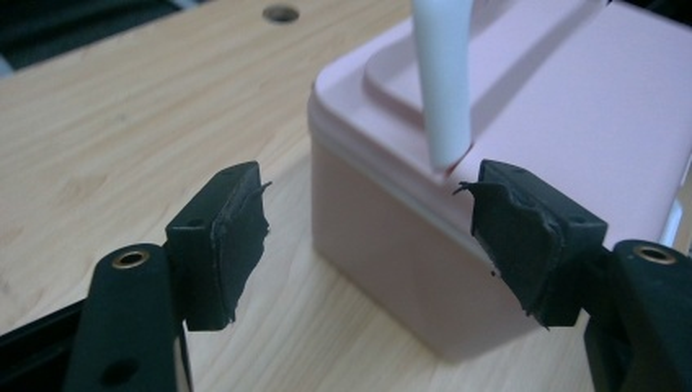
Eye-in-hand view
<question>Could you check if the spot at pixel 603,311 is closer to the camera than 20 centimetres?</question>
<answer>yes</answer>
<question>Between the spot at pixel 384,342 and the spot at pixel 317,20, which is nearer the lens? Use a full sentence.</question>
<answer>Between the spot at pixel 317,20 and the spot at pixel 384,342, the lens is nearest to the spot at pixel 384,342.</answer>
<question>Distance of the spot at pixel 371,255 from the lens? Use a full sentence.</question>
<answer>Looking through the camera, the spot at pixel 371,255 is about 21.7 centimetres away.</answer>
